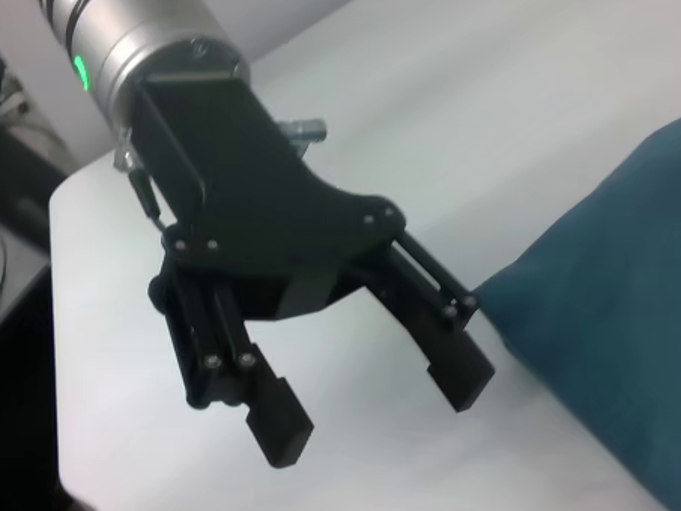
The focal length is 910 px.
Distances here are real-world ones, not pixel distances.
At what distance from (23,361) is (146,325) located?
0.207 metres

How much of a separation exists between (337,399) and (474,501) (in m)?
0.095

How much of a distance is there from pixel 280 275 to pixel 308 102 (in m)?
0.427

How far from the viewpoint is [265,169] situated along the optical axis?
288 millimetres

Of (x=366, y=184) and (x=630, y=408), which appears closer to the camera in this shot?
(x=630, y=408)

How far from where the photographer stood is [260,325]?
491 millimetres

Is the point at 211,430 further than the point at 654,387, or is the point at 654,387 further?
the point at 211,430

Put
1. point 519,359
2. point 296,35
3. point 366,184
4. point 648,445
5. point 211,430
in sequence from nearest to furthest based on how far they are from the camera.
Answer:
point 648,445, point 519,359, point 211,430, point 366,184, point 296,35

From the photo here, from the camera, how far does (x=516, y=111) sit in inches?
21.03

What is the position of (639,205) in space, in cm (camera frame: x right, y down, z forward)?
(12.2, -2.0, 38.0)

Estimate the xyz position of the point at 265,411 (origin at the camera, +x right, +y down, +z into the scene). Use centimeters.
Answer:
(-2.2, 4.5, 26.2)

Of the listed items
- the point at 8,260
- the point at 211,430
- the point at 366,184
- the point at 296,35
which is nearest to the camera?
the point at 211,430

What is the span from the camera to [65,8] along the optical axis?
13.36 inches

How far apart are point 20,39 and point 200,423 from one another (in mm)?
432

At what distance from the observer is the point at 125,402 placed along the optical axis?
49.6 centimetres

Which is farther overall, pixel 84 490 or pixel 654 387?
pixel 84 490

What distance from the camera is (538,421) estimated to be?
0.358 metres

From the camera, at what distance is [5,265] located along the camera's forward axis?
1.818m

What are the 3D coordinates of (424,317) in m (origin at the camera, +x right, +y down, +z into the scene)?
(0.026, 0.019, 0.282)

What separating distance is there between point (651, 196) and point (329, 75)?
36.0cm

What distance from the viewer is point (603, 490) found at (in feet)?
1.059

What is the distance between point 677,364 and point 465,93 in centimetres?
28.4

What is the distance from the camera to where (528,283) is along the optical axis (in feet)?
1.271
